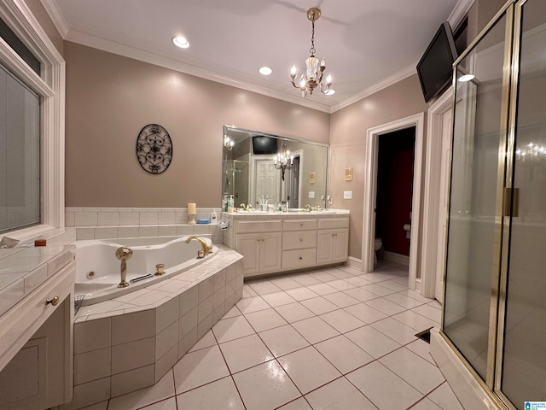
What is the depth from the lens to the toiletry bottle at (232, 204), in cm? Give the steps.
Edge pixels: (231, 194), (232, 212)
True span parallel to the image plane ≈ 25.6 cm
Span in pixels = √((232 - 231)² + (212 - 194)²) = 18 px
Focal length ≈ 220 px
Depth = focal length · true span / span in pixels = 220 · 25.6 / 18 = 312.9 cm
